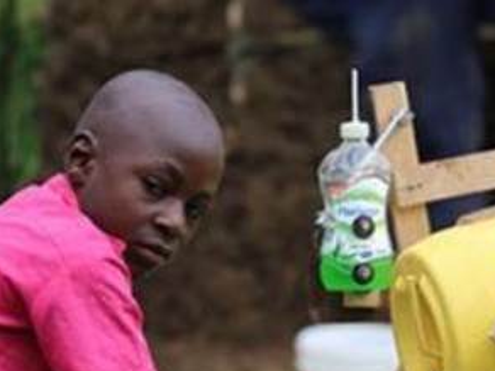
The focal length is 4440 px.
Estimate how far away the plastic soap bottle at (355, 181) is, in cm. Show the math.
Edges: (353, 67), (360, 295)
Actual size ≈ 36.6 cm
Size in pixels = √((360 - 353)² + (295 - 67)²) = 228 px
Depth = focal length × actual size / size in pixels = 4440 × 36.6 / 228 = 712.7 cm
